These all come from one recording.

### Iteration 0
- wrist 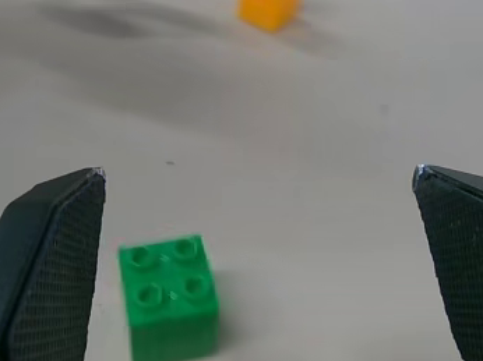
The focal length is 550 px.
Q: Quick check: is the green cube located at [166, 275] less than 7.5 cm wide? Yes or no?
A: Yes.

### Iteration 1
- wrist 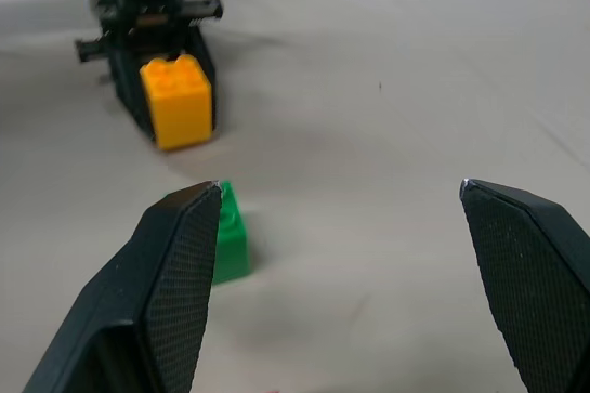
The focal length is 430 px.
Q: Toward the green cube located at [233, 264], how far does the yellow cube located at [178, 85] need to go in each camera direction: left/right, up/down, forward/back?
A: 3.6 cm right, 8.4 cm down and 4.0 cm back.
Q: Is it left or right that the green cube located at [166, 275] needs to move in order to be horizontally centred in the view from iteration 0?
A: Right.
